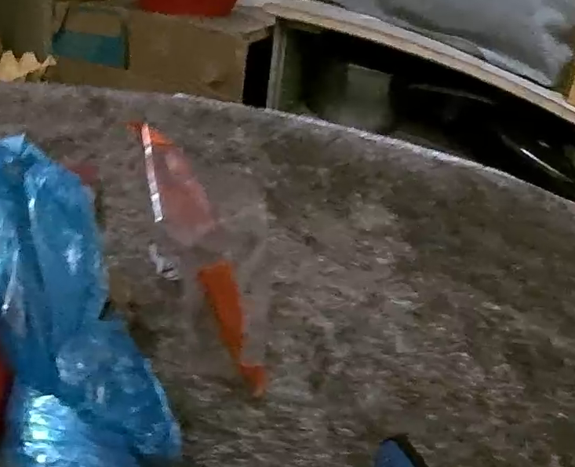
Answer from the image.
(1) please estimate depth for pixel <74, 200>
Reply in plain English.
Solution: 13.4 cm from the camera.
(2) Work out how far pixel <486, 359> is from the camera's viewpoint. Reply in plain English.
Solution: 21.8 cm or so.
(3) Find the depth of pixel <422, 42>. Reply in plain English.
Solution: Depth: 66.7 cm.
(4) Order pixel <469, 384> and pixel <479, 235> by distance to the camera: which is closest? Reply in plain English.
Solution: Pixel <469, 384>, I think.
